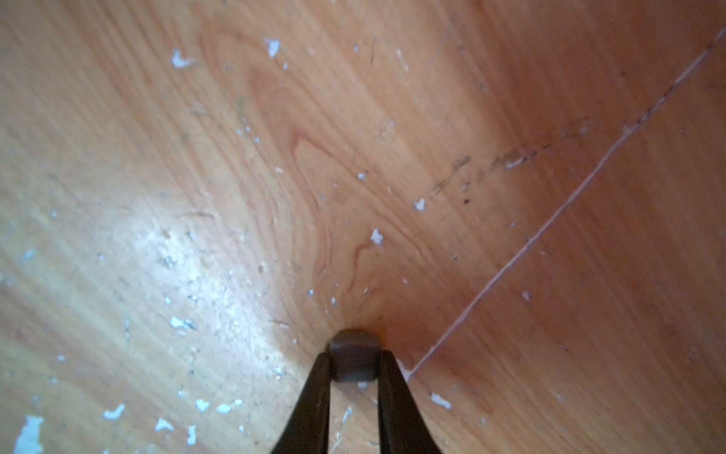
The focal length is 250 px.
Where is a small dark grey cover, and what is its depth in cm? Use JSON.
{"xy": [354, 345], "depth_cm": 9.2}
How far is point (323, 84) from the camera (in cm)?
8.1
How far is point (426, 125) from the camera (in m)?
0.085
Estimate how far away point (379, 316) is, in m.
0.097
